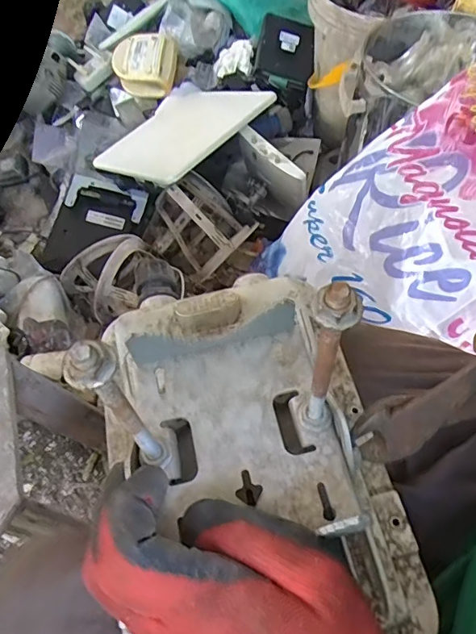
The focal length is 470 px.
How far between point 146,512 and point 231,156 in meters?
0.995

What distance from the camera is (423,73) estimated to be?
737mm

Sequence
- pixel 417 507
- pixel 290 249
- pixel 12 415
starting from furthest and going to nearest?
pixel 290 249, pixel 12 415, pixel 417 507

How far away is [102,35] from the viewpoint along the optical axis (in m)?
1.270

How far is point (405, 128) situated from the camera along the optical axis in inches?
21.30

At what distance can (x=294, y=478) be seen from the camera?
23.6 cm

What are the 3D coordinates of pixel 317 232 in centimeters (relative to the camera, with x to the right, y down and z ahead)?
(11.2, -11.9, 66.2)

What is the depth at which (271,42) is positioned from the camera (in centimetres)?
103.0

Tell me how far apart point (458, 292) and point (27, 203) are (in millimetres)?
956

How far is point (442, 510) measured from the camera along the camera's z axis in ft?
0.963

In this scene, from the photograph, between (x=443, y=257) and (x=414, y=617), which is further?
(x=443, y=257)

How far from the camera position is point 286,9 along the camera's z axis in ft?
3.585

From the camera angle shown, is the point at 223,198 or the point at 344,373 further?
the point at 223,198

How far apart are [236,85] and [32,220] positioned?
0.558 meters

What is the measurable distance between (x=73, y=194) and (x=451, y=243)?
722mm

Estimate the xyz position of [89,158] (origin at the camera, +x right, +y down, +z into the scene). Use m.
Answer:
(-0.325, -0.348, 1.028)

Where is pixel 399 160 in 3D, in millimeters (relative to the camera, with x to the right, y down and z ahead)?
(188, -182, 544)

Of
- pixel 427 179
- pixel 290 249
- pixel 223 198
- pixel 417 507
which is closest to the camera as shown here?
pixel 417 507

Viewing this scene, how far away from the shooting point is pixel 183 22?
1.080 m

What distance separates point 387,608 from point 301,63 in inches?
41.58

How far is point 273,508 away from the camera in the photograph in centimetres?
23.0

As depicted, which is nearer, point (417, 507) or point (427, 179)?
point (417, 507)

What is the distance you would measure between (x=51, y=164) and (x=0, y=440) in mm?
794
